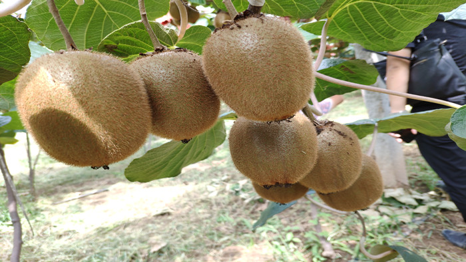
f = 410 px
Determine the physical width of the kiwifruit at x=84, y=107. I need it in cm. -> I'd put it at 5.7 centimetres.
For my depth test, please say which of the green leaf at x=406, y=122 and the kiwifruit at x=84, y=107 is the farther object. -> That would be the green leaf.
